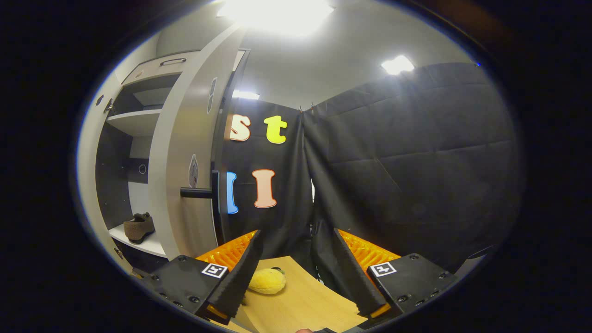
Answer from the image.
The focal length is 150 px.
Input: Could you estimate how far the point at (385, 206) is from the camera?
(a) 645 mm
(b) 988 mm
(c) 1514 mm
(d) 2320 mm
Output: a
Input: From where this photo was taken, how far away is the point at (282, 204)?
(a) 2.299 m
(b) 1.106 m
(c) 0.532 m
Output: b
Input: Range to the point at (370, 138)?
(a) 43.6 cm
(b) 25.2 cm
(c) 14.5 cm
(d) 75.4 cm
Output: d
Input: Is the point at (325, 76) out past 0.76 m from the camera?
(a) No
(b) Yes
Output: b
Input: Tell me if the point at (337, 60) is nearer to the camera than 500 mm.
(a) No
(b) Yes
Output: a
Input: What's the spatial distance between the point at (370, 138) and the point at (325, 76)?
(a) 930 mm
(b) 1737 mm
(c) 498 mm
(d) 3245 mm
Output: a
